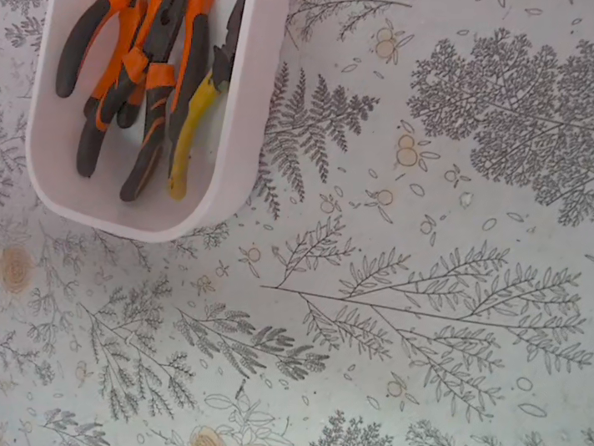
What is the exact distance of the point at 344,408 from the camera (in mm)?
340

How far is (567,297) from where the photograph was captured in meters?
0.30

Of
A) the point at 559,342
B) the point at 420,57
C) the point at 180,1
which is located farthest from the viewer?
the point at 180,1

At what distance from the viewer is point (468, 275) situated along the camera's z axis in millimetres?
317

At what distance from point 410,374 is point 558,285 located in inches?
3.35

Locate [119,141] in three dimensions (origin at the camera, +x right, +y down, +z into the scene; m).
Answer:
(-0.137, -0.058, 0.408)

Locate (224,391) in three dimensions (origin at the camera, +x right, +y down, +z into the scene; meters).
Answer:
(-0.051, 0.102, 0.373)

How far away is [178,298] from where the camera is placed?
390 mm

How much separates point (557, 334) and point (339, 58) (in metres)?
0.18

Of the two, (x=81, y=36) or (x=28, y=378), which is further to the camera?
(x=28, y=378)

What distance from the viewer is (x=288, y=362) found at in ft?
1.17

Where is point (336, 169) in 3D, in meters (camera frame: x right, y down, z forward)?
(0.020, -0.031, 0.348)

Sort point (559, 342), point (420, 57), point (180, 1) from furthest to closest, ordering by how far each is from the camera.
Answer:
point (180, 1)
point (420, 57)
point (559, 342)

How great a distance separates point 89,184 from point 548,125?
0.29 m

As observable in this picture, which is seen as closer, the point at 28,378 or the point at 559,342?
the point at 559,342

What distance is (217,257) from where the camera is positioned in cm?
38.0

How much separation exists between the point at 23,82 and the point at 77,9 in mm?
131

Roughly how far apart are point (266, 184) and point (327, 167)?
42 millimetres

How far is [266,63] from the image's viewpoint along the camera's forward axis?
336 mm

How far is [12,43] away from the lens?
47.4 cm

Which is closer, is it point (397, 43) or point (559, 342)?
point (559, 342)

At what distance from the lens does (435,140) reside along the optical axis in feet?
1.07

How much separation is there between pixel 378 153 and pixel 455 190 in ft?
0.15
